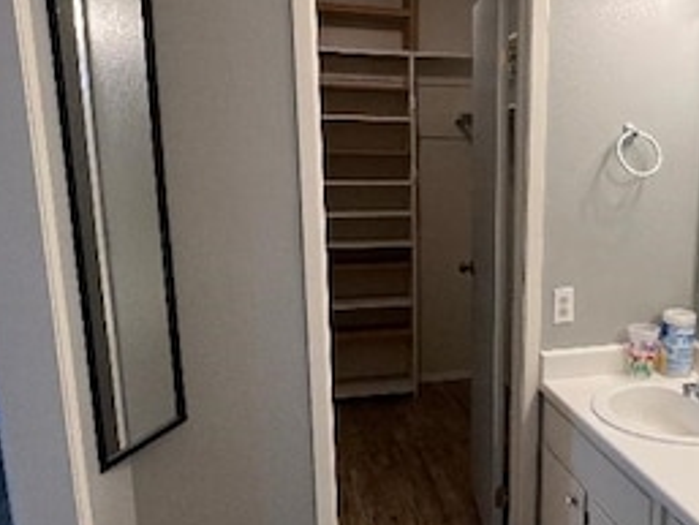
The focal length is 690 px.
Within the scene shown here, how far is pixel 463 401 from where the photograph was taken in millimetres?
4124

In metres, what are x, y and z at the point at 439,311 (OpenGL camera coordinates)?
(0.62, -0.33, -4.46)

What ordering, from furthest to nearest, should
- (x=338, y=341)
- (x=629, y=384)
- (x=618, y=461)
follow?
(x=338, y=341)
(x=629, y=384)
(x=618, y=461)

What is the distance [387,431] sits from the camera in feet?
12.4

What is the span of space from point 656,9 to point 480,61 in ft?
2.37

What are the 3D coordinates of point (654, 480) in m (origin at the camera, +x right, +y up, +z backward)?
(0.69, -0.49, -1.42)

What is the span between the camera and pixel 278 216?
6.66ft

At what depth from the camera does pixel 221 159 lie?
1999mm

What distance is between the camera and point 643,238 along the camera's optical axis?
2.10m

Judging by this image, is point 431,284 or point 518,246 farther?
point 431,284

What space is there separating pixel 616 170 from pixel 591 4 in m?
0.49

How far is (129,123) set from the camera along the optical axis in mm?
1852

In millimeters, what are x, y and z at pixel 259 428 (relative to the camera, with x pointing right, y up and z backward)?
(-233, -493, -2117)

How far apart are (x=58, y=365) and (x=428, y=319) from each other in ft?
10.3

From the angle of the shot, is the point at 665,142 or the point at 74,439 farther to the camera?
the point at 665,142

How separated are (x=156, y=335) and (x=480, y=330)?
1193mm

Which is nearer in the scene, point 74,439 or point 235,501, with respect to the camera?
point 74,439

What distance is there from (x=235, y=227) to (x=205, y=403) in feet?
1.68

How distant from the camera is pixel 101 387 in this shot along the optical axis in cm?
176

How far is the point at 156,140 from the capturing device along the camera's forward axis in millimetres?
1945

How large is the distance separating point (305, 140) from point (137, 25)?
47 cm

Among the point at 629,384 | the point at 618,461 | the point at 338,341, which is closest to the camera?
the point at 618,461

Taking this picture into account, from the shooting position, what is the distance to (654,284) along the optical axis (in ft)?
6.99
